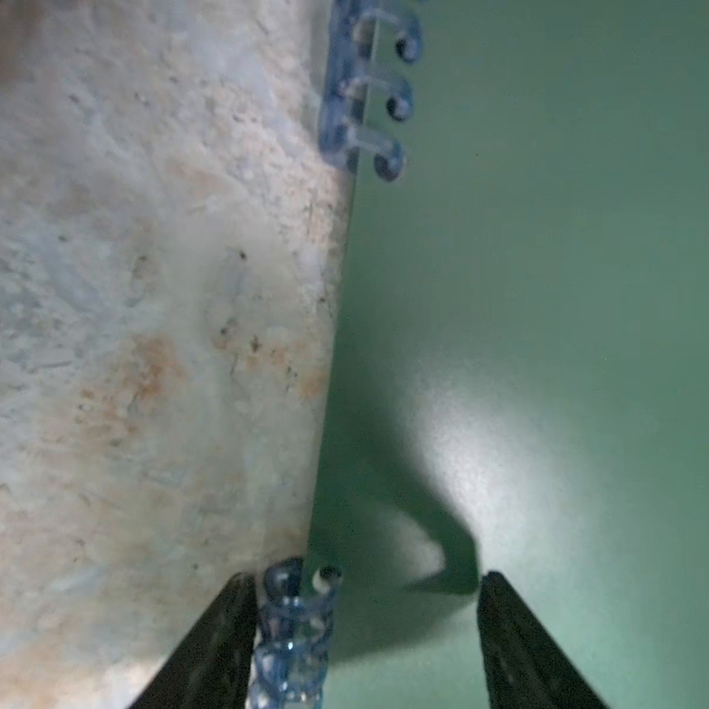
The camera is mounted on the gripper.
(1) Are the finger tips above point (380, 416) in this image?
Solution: No.
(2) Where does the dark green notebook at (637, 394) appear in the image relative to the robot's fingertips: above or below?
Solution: Above.
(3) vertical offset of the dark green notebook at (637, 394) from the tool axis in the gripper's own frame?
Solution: Up by 0.037m.
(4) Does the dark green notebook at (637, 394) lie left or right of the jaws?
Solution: Right.
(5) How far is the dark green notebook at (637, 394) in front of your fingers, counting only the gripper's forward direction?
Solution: 0.022m.
